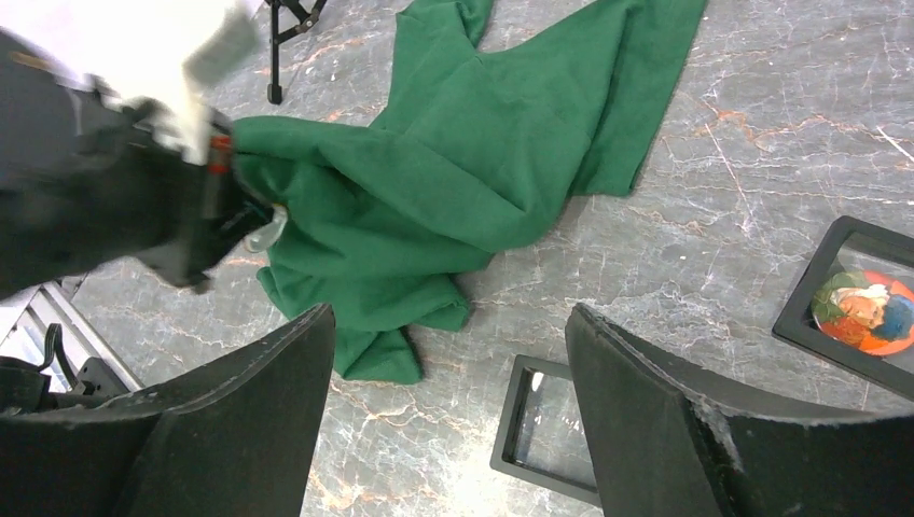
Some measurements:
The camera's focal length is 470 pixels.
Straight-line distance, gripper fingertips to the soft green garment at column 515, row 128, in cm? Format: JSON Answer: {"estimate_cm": 22.3}
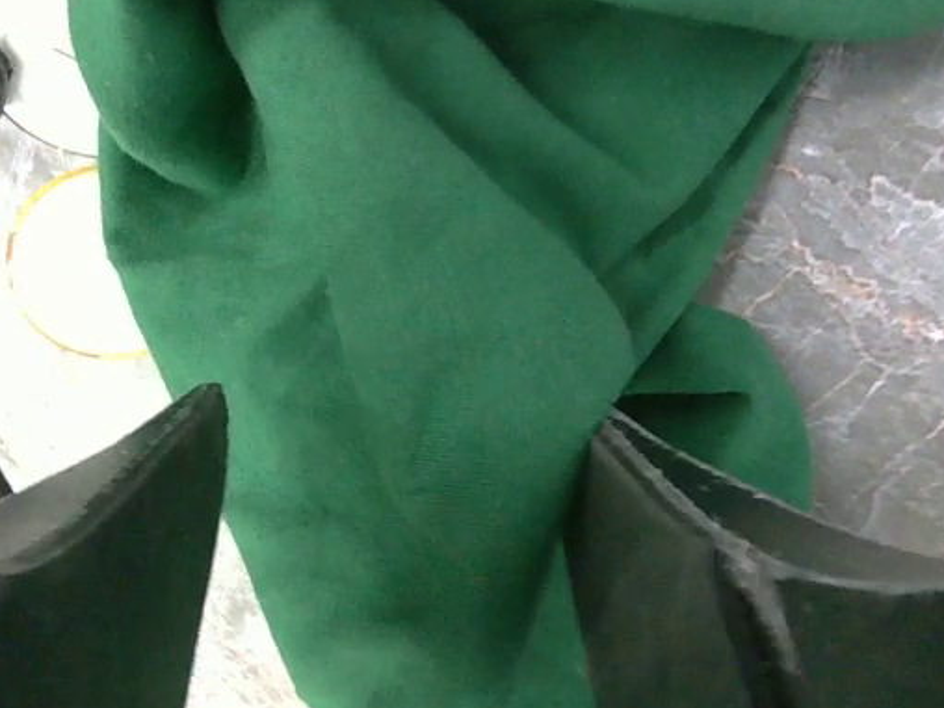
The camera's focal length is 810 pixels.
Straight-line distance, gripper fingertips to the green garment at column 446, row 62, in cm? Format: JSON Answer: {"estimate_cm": 6.1}
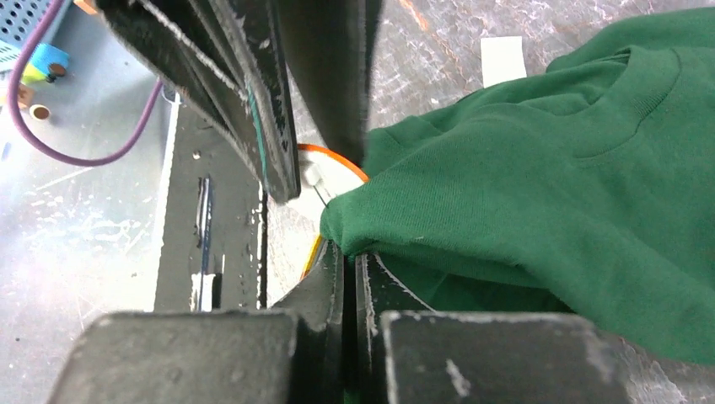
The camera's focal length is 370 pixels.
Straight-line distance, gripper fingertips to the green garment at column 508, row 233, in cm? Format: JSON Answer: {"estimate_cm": 6.1}
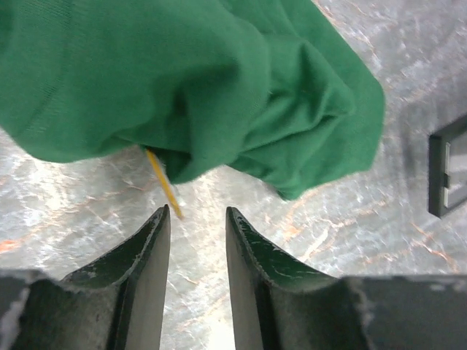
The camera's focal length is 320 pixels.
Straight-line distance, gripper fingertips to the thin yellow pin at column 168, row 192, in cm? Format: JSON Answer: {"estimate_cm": 6.0}
